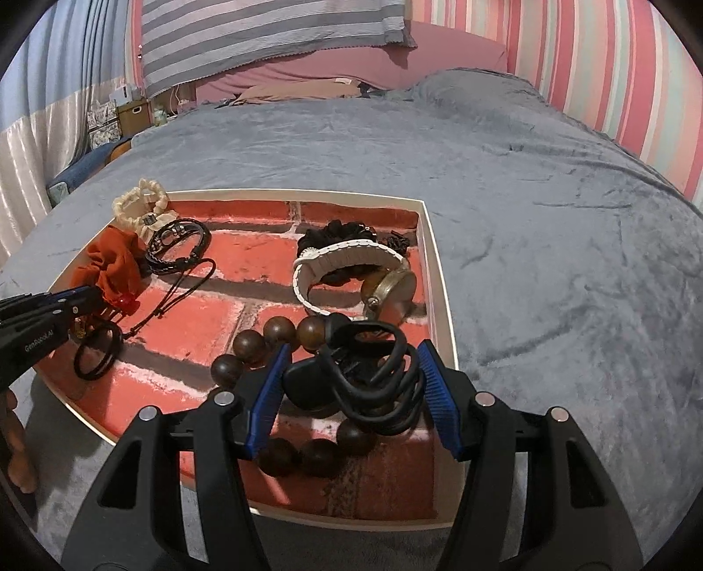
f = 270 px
Q1. Camera distance of the white-strap watch @ <352, 272>, in mm?
A1. By my estimate, the white-strap watch @ <352, 272> is 197 mm from the camera.

Q2. Along the viewing direction, how far away is the point at <468, 250>, in mm?
A2. The range from the camera to the point at <468, 250> is 236 mm.

Q3. How far back from the lens is the point at <352, 111>, in mm?
A3. The estimated depth of the point at <352, 111> from the camera is 750 mm.

Q4. For the grey blanket @ <527, 198> and the point at <337, 230>, whose distance to the camera is larger?
A4. Measured from the camera, the farther of the grey blanket @ <527, 198> and the point at <337, 230> is the grey blanket @ <527, 198>.

Q5. Is the point at <546, 183> or the point at <247, 60> the nearer one?
A5. Between the point at <546, 183> and the point at <247, 60>, the one closer to the camera is the point at <546, 183>.

Q6. Need depth of the point at <323, 231> from the camera. (Unit: mm)
A6. By my estimate, the point at <323, 231> is 227 mm from the camera.

